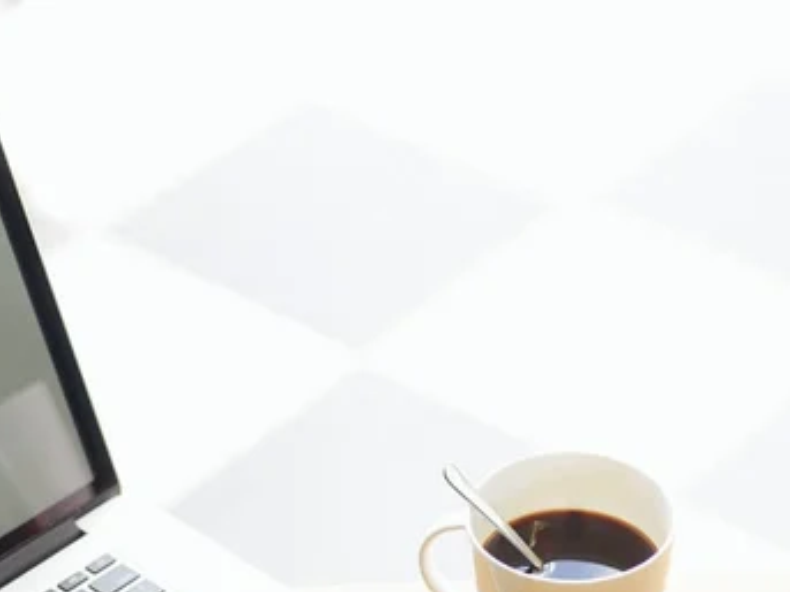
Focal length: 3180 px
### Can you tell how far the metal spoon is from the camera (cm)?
152 cm

